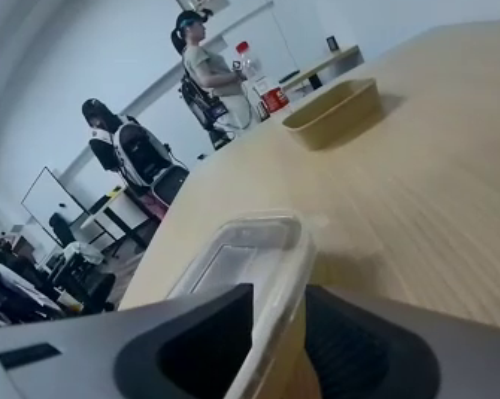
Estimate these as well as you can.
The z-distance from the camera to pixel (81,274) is 3.011 m.
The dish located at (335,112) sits 0.309 m from the camera.
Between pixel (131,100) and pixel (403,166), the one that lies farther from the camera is pixel (131,100).
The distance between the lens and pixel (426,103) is 0.249 m.
